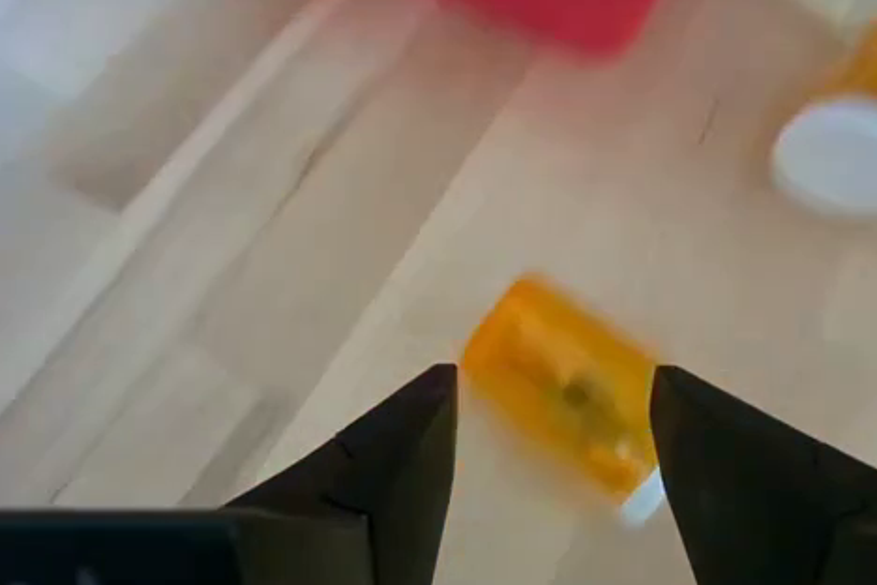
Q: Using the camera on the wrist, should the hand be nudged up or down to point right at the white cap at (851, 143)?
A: Looks like up.
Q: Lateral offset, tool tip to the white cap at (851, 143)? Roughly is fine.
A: My estimate is 11cm to the right.
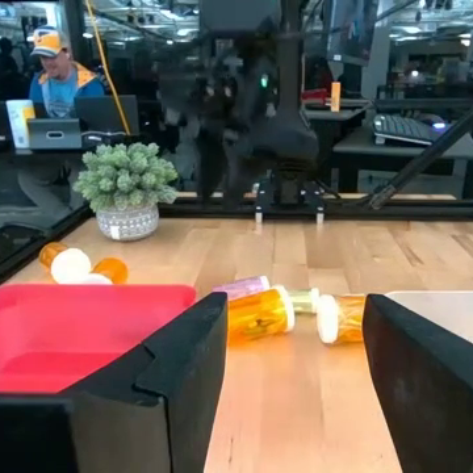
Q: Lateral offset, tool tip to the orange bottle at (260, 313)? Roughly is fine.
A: My estimate is 1cm to the left.
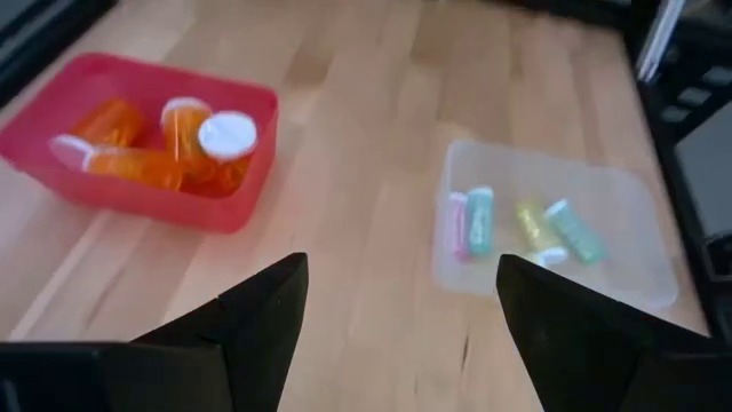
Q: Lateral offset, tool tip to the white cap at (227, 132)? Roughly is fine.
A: My estimate is 13cm to the left.
